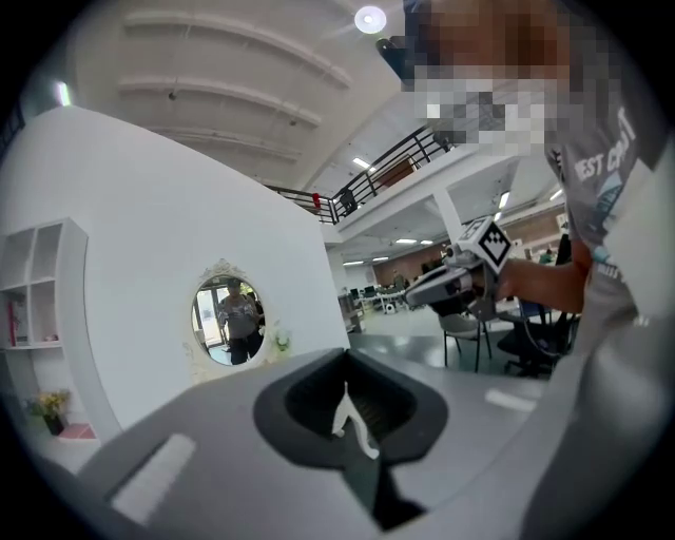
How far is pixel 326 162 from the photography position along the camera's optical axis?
4.370 m

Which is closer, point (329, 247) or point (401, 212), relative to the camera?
point (401, 212)

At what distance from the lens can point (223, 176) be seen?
3.312 feet

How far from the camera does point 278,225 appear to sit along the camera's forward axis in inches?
50.80

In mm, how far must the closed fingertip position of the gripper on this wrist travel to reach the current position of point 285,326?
1138

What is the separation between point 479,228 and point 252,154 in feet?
19.973

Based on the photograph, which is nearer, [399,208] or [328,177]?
[399,208]

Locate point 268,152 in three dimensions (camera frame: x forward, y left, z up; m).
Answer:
(4.117, 2.280, 3.783)

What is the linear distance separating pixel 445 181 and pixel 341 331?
8.929 ft

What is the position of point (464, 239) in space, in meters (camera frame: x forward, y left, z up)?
(0.225, -0.209, 0.052)

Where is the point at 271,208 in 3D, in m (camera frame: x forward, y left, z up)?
(1.272, 0.598, 0.549)

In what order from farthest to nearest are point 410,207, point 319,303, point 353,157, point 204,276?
1. point 353,157
2. point 410,207
3. point 319,303
4. point 204,276

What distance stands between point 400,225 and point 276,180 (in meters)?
4.943

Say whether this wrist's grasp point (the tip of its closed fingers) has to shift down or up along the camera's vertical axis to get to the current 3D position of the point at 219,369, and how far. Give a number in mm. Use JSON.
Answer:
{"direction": "down", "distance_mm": 567}

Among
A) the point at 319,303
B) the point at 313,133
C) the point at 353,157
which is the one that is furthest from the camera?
the point at 353,157

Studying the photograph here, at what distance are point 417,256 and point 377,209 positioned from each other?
4169 mm

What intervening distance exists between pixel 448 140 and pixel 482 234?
11.921ft

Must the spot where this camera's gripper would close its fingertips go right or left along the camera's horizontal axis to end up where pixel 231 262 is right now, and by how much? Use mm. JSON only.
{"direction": "left", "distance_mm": 742}

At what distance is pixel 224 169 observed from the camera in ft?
3.353

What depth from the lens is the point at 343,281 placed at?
17.393ft

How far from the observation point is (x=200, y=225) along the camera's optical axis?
33.92 inches

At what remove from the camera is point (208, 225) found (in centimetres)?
89.4

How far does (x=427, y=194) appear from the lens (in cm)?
235.3

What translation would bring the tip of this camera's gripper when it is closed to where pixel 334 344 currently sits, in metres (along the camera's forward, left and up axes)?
(1.270, 0.056, -0.620)

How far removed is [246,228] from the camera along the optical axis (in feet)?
3.541

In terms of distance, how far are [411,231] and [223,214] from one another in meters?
5.125

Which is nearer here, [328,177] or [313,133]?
[313,133]
